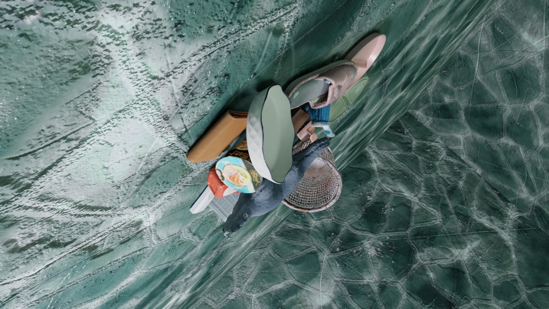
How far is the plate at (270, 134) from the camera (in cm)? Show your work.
Opposite edges: (272, 85), (272, 182)
True size across the view ≈ 20.5 cm
Size in pixels = 182 − 85 = 97 px
Focal length ≈ 390 px
Distance from the camera = focal length × true size / size in pixels = 390 × 20.5 / 97 = 82.4 cm
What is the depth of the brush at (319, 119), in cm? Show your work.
Opposite edges: (326, 105), (331, 137)
True size across the view ≈ 9.9 cm
Size in pixels = √((331 − 326)² + (137 − 105)²) = 32 px
Distance from the camera = focal length × true size / size in pixels = 390 × 9.9 / 32 = 120.7 cm
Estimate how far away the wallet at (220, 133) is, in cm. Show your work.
Opposite edges: (244, 111), (195, 162)
True size across the view ≈ 14.5 cm
Size in pixels = √((244 − 195)² + (162 − 111)²) = 71 px
Distance from the camera = focal length × true size / size in pixels = 390 × 14.5 / 71 = 79.6 cm
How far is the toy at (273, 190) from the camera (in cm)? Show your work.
Opposite edges: (225, 222), (328, 146)
True size across the view ≈ 31.5 cm
Size in pixels = √((328 − 225)² + (222 − 146)²) = 128 px
Distance from the camera = focal length × true size / size in pixels = 390 × 31.5 / 128 = 96.0 cm
